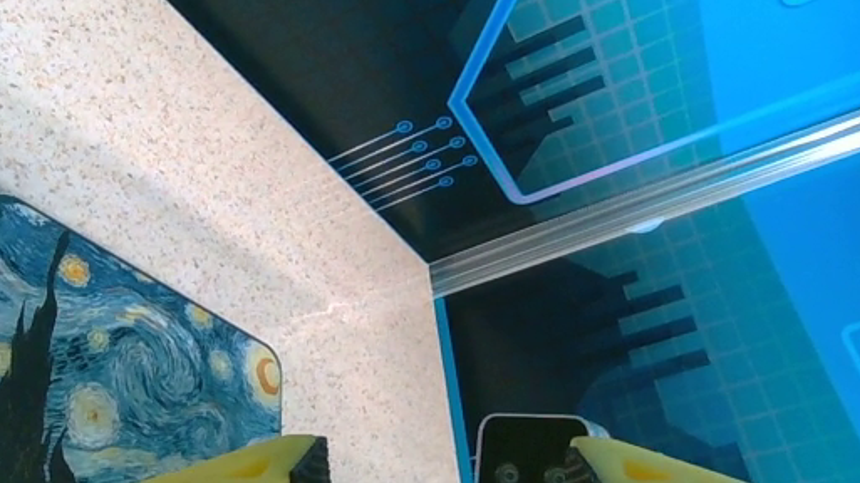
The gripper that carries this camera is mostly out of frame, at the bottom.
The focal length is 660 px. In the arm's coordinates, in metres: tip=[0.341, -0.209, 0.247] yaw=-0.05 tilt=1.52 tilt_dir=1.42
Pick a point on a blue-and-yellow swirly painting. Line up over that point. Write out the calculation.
Blue-and-yellow swirly painting: pixel (84, 366)
Spot straight below the gripper: left of the image
Error right in the image ~ 0.029 m
Error up in the image ~ 0.109 m
Image right, in the arm's axes = (cos(yaw), sin(yaw)) = (cos(-0.05), sin(-0.05)) = (0.999, -0.050)
Image up, in the arm's axes = (-sin(yaw), cos(yaw)) = (0.050, 0.999)
Move = error right * image right + error up * image up = 0.029 * (0.999, -0.050) + 0.109 * (0.050, 0.999) = (0.034, 0.107) m
Target = tip + move = (0.341, -0.209) + (0.034, 0.107) = (0.375, -0.102) m
Length of the move = sqrt(0.034**2 + 0.107**2) = 0.112 m
Lined up already (within 0.02 m)? 0.112 >= 0.02, so no
